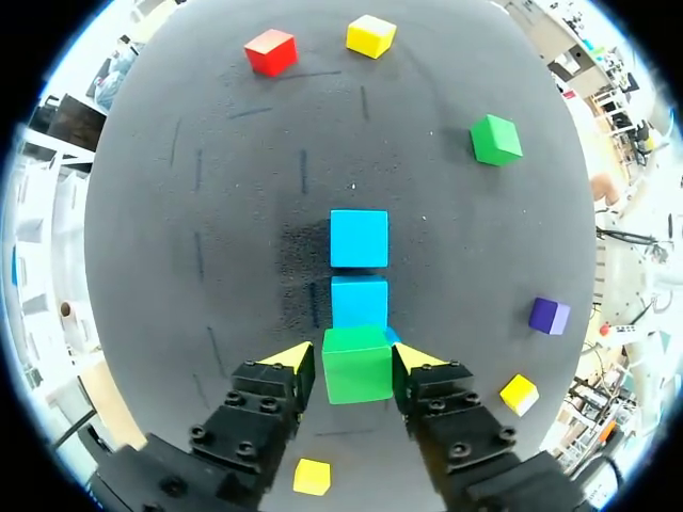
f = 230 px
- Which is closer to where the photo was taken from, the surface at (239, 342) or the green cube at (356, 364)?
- the green cube at (356, 364)
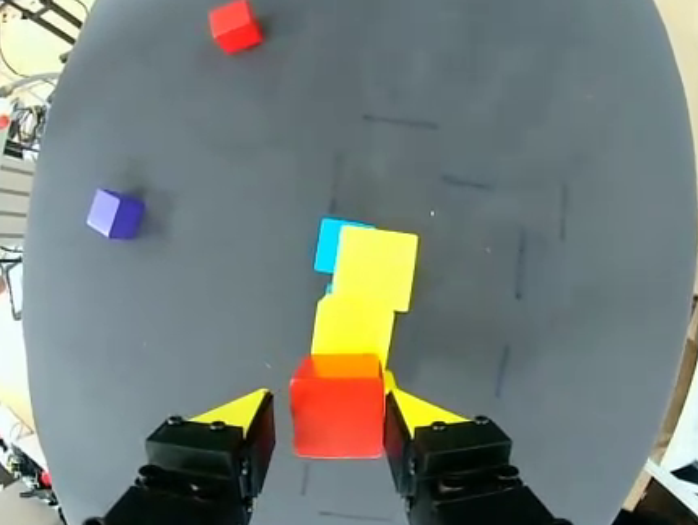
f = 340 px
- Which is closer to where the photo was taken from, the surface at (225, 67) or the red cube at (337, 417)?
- the red cube at (337, 417)
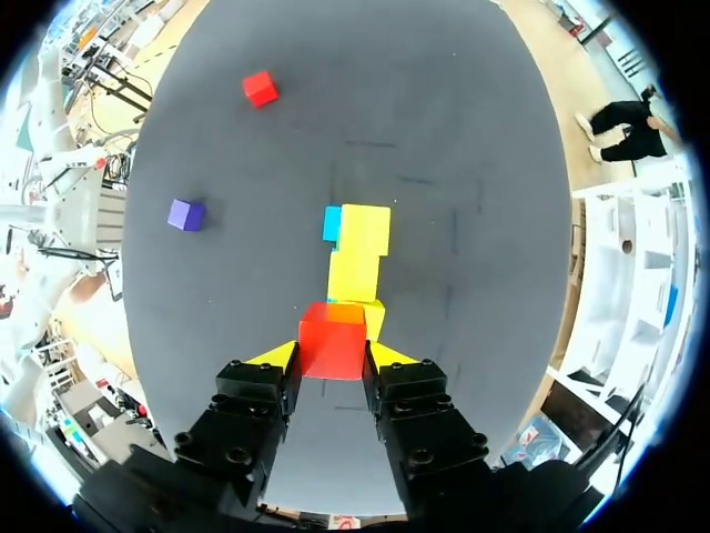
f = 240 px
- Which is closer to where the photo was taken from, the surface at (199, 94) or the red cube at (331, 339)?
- the red cube at (331, 339)
